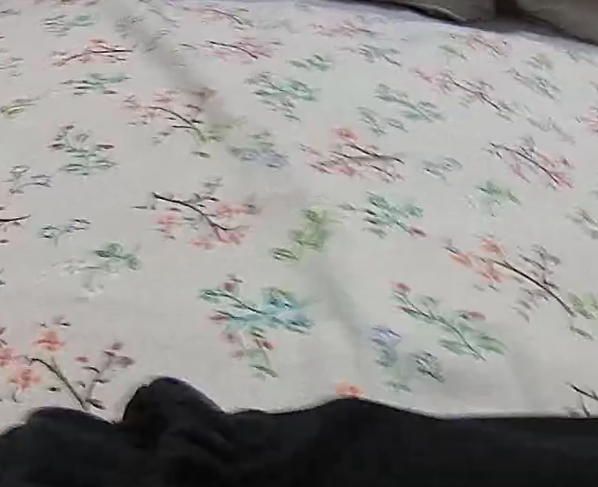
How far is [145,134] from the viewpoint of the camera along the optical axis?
1.194ft

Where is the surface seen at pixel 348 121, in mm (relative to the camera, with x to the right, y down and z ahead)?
(29, -73, 396)

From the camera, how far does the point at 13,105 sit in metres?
0.39

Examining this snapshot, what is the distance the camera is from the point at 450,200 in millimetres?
347

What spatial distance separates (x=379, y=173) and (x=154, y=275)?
0.14 metres

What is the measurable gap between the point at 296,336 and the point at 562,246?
0.15 m

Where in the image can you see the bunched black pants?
(413, 467)

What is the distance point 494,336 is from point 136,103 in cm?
24.9

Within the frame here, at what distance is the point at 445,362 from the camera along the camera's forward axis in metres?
0.26

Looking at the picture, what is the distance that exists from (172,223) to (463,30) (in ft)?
1.20

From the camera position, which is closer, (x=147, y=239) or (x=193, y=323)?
(x=193, y=323)

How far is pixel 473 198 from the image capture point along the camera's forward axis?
1.153 feet

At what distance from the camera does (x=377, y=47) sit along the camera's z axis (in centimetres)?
49.2

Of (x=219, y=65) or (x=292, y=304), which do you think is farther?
(x=219, y=65)

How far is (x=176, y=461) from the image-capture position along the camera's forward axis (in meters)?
0.15

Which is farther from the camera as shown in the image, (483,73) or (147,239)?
(483,73)

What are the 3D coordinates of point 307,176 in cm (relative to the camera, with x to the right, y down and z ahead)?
(0.4, -3.5, 34.6)

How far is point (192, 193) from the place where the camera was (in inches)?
12.83
